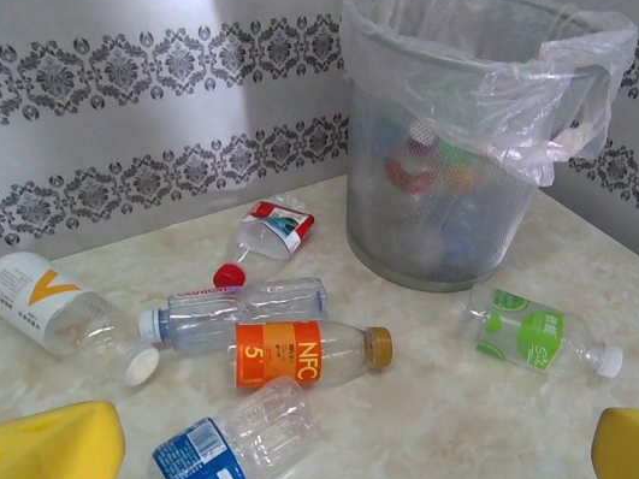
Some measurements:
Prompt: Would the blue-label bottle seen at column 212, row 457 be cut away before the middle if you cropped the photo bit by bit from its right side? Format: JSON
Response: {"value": "no"}

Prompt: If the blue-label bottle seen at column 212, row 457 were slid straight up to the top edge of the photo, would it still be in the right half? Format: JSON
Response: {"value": "no"}

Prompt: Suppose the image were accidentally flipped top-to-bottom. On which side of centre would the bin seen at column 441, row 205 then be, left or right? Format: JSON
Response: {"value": "right"}

